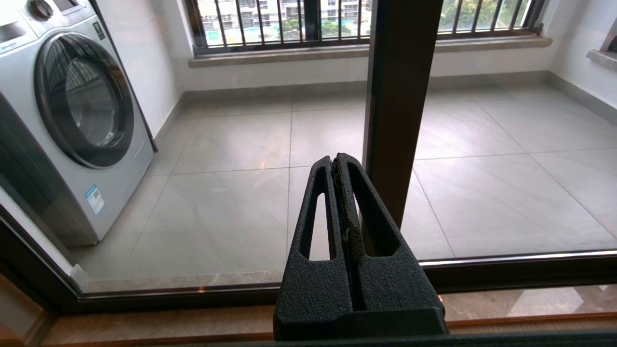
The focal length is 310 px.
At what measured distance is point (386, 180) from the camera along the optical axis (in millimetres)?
612

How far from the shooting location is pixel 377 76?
1.603 ft

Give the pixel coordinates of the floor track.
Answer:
[193,294]
